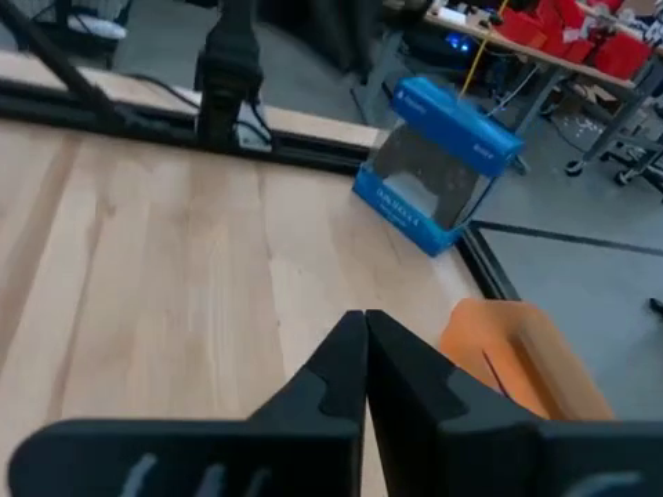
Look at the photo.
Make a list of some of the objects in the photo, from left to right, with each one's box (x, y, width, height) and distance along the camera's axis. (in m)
blue cardboard box: [354, 77, 169, 180], 0.555 m
wooden desk: [425, 10, 209, 78], 2.289 m
orange plastic container: [564, 39, 31, 25], 2.544 m
orange plastic container: [594, 33, 58, 47], 2.630 m

